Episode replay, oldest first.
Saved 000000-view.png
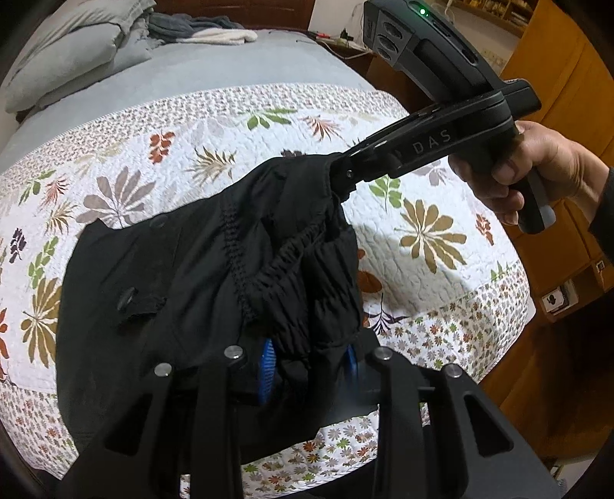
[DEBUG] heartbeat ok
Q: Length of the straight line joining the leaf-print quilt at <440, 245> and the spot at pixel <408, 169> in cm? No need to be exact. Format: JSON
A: {"answer_cm": 28}
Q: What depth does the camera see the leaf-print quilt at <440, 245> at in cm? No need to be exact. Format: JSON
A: {"answer_cm": 33}
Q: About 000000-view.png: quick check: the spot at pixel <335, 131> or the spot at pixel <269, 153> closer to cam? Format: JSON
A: {"answer": "spot at pixel <269, 153>"}
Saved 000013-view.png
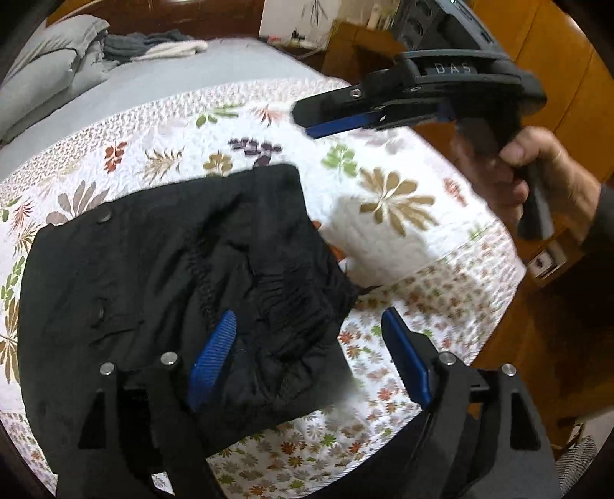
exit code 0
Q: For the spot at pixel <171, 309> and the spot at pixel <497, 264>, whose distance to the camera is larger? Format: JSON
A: {"answer": "spot at pixel <497, 264>"}
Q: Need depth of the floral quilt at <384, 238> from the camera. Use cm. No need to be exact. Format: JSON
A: {"answer_cm": 28}
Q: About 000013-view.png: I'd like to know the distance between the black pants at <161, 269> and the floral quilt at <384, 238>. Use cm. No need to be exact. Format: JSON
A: {"answer_cm": 25}
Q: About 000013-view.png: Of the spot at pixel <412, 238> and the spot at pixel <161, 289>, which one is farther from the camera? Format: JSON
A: {"answer": "spot at pixel <412, 238>"}
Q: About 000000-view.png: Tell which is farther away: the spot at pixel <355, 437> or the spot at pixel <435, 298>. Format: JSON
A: {"answer": "spot at pixel <435, 298>"}
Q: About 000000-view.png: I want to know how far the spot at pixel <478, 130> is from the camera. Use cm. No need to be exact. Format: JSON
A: {"answer_cm": 8}
